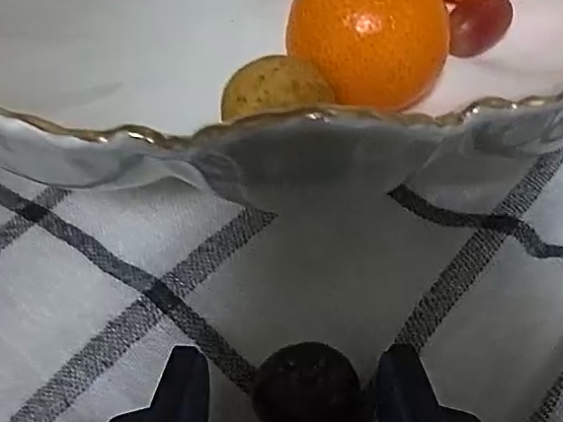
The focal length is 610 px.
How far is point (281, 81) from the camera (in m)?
0.14
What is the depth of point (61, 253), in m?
0.15
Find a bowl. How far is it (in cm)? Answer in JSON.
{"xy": [66, 73], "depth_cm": 18.3}
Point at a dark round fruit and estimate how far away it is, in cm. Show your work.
Location: (308, 393)
Opposite edges: (259, 418), (357, 375)
Span in pixels = sqrt((357 - 259)^2 + (418 - 375)^2) = 107 px
True span ≈ 2.2 cm
Depth = focal length * true span / span in pixels = 610 * 2.2 / 107 = 12.5 cm
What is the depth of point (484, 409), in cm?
12.3
